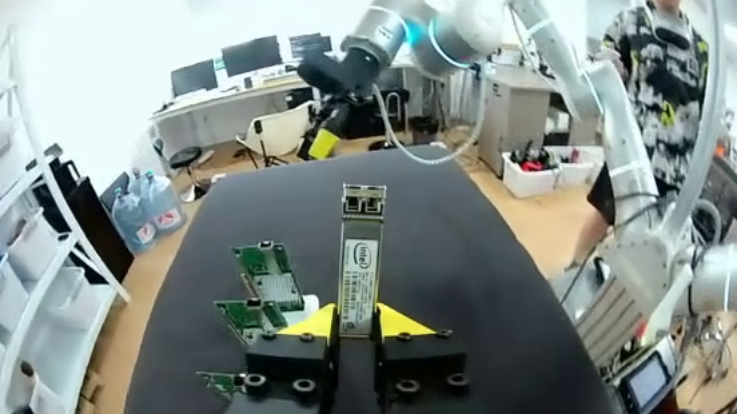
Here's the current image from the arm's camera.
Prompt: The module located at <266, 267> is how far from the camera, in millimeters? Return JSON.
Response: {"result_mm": 308}

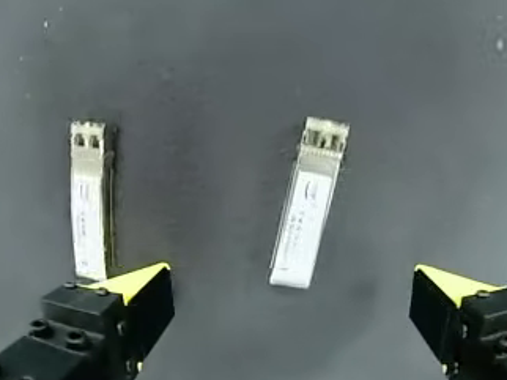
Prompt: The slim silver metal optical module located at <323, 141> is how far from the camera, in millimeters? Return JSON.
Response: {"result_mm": 106}

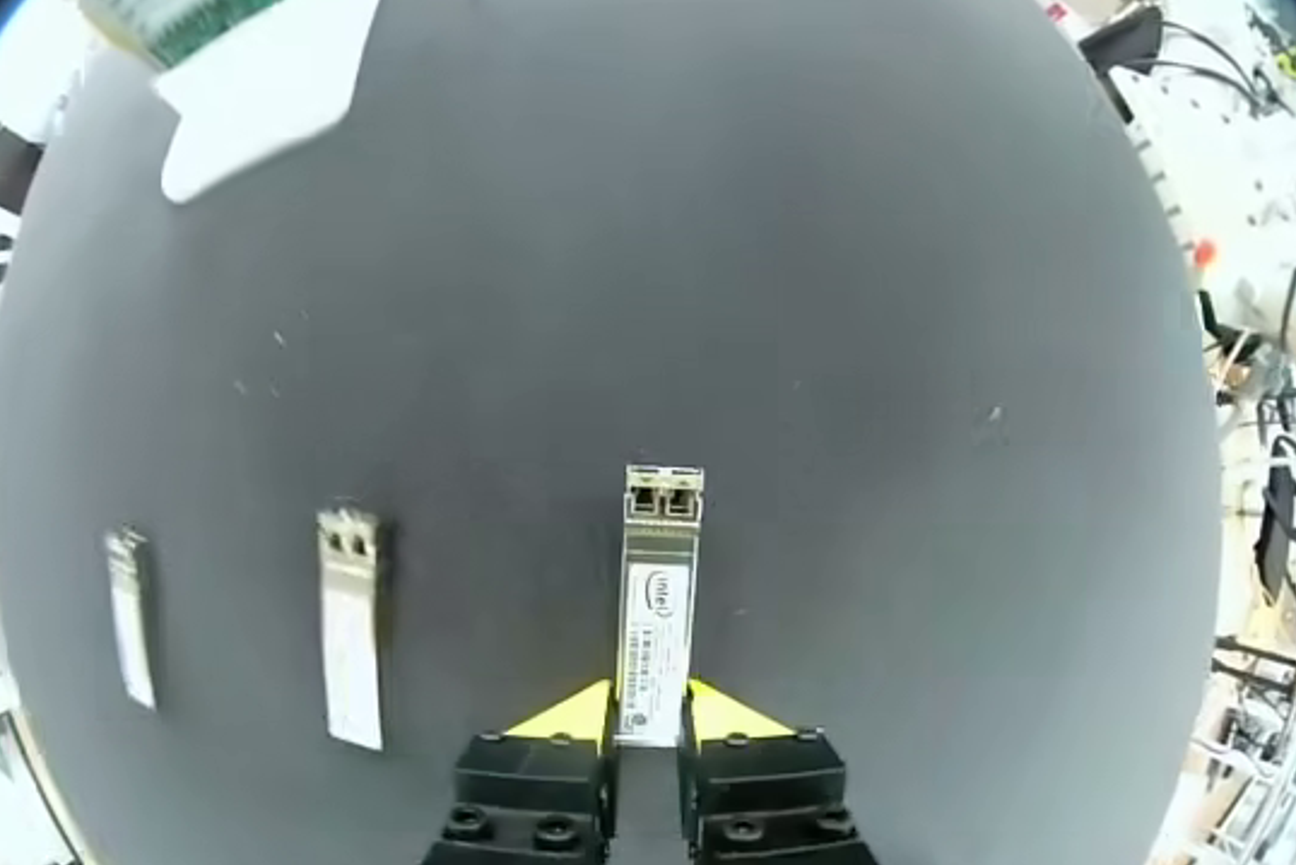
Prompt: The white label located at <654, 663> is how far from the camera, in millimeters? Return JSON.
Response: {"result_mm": 100}

